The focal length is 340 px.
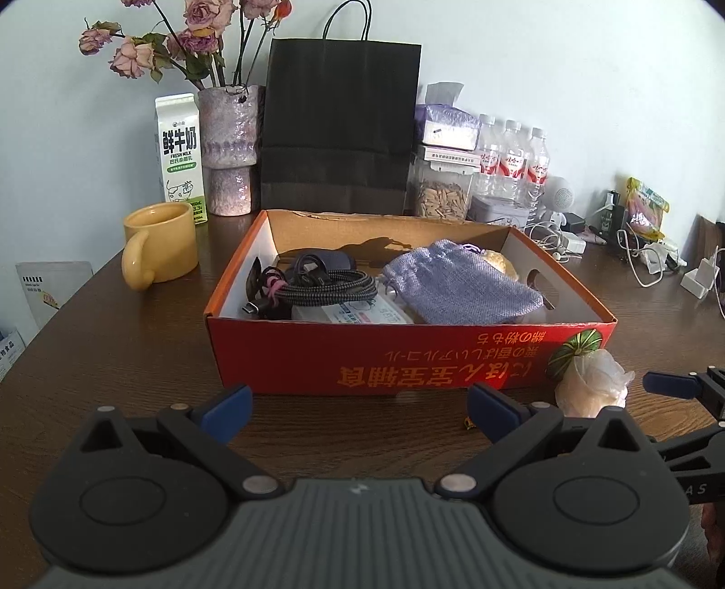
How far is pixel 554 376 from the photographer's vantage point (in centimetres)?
26.0

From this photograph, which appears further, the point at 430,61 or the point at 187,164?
the point at 430,61

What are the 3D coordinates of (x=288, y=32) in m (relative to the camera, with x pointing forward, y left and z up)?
(0.493, 0.140, 0.525)

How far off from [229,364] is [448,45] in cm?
68.6

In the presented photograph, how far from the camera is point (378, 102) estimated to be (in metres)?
0.490

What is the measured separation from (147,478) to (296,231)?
0.381m

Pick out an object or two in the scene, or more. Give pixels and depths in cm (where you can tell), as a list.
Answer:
- yellow mug [159, 245]: 34.4 cm
- purple pouch [458, 281]: 30.7 cm
- brown table [113, 345]: 26.9 cm
- box we see coiled cables [326, 283]
- red cardboard box [385, 358]: 22.7 cm

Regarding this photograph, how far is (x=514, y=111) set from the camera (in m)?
0.589

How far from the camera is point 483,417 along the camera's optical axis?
115mm

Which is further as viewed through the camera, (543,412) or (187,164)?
(187,164)

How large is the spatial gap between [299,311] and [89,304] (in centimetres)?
29.2

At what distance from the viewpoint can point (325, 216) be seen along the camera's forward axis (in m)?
0.404

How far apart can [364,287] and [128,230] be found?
291 mm

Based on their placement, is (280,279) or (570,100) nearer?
(280,279)

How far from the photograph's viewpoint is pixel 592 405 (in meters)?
0.204

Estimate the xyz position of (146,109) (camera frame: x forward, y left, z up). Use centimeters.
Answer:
(54.4, 47.2, 42.4)

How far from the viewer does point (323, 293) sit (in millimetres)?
269

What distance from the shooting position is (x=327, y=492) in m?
0.057
